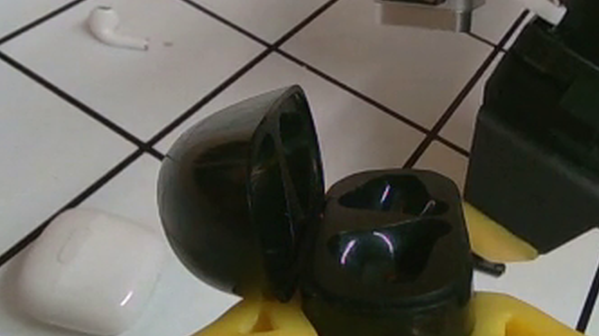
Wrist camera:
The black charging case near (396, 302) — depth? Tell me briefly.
Estimated at 7.7 centimetres.
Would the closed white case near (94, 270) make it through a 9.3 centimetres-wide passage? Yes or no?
Yes.
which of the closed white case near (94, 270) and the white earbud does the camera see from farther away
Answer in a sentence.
That's the white earbud.
